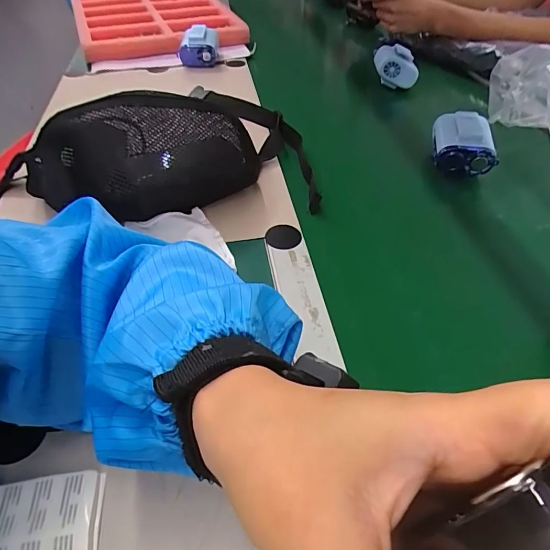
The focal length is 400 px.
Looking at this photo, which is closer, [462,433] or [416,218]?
[462,433]

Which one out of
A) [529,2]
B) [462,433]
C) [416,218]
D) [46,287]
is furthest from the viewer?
[529,2]

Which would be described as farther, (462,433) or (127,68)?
(127,68)

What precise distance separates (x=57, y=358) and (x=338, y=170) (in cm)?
60.8

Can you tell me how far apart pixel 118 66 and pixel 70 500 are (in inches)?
31.46

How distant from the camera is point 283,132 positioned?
1.790 feet

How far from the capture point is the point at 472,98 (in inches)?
32.11

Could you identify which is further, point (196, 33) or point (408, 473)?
point (196, 33)

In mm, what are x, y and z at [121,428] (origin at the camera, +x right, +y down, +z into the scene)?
(-74, 74, 192)

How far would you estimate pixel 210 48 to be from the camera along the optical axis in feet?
2.471

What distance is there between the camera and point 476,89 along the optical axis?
806 mm

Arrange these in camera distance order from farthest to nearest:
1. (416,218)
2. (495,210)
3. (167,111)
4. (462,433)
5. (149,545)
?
(416,218), (495,210), (167,111), (149,545), (462,433)

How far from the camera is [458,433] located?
9.4 centimetres

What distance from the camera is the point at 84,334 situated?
23.4 centimetres

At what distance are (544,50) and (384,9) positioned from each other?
38.9cm

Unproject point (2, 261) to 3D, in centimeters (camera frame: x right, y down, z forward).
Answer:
(-14.2, -0.7, 20.9)

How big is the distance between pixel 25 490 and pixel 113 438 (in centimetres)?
11.1

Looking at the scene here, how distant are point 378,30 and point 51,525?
1133mm

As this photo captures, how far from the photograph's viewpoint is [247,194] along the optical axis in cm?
48.5

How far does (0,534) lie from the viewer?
23.2 centimetres

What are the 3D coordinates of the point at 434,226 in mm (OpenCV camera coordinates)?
(292, -90, 731)

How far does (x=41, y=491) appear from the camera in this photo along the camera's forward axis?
0.248 meters

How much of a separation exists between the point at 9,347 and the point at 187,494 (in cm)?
14.1
